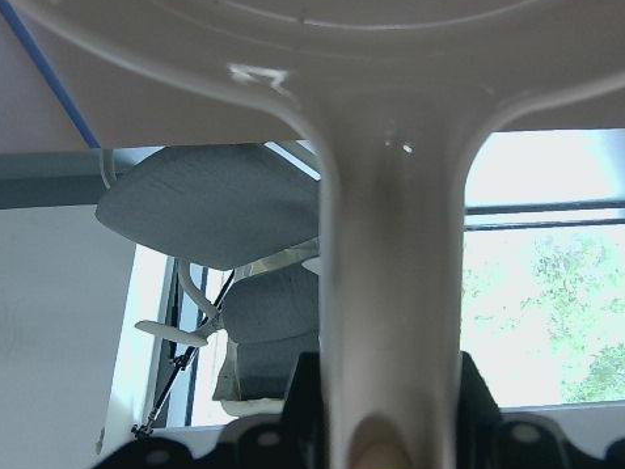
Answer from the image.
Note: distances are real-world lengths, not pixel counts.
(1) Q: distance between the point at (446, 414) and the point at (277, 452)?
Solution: approx. 4.6 centimeters
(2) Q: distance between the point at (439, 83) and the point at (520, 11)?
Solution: approx. 4.7 centimeters
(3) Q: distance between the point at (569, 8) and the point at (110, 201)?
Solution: approx. 96.9 centimeters
